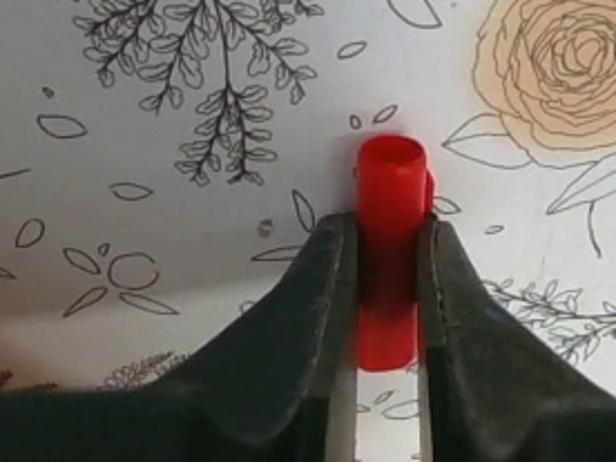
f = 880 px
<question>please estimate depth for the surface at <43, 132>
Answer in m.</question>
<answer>approx. 0.138 m</answer>
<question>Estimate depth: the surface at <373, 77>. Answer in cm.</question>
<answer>approx. 13.6 cm</answer>
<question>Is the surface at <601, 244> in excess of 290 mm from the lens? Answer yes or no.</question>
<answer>no</answer>
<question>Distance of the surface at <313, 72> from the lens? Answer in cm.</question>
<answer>approx. 13.5 cm</answer>
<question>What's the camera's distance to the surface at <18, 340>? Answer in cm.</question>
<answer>approx. 16.0 cm</answer>
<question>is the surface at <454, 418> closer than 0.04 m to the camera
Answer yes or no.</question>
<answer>no</answer>
